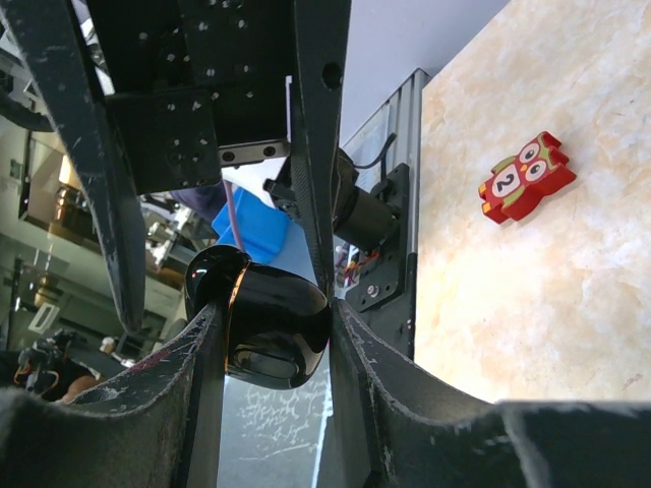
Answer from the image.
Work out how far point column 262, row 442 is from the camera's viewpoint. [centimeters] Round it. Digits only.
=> 55
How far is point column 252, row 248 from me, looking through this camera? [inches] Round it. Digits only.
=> 34
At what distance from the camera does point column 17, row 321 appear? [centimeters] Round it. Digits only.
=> 477
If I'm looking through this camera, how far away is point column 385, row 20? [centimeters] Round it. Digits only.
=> 64
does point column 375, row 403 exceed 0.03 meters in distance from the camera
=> yes
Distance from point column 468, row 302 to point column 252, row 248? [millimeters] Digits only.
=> 554
